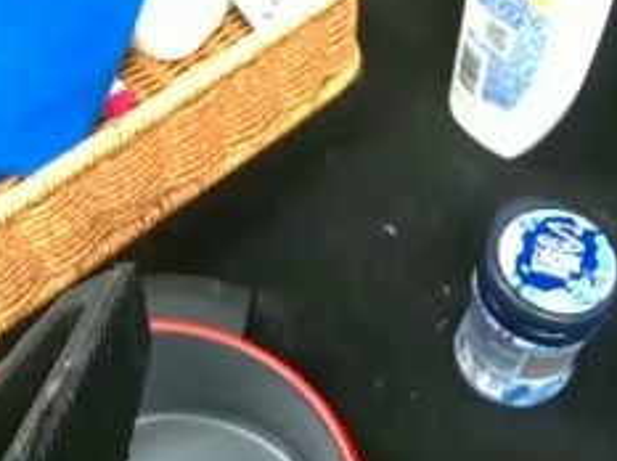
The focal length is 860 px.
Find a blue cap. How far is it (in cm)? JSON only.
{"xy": [549, 271], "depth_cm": 28.2}
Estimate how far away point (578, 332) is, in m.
0.284
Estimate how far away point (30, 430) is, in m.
0.087
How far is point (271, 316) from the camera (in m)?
0.352
